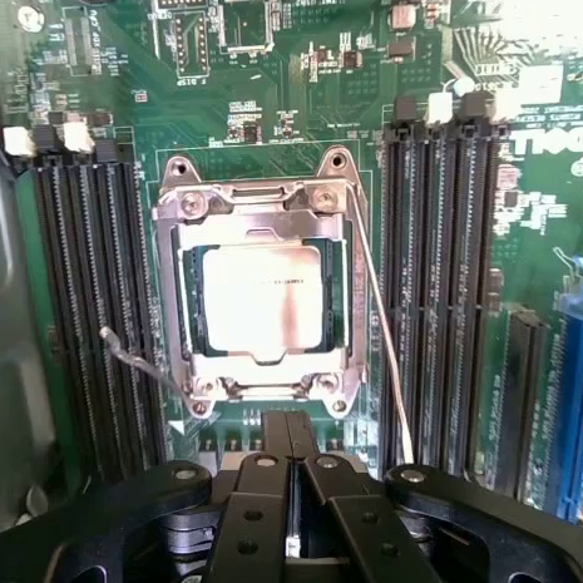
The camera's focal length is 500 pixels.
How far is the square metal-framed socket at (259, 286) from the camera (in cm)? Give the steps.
Physical size ≈ 8.4 cm
Endpoints: (259, 179), (259, 400)
Apparent size = 400 - 179 = 221 px
Distance = focal length · physical size / apparent size = 500 · 8.4 / 221 = 19.0 cm
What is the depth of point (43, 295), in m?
0.19
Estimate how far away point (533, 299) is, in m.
0.18
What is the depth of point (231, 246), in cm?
17.6
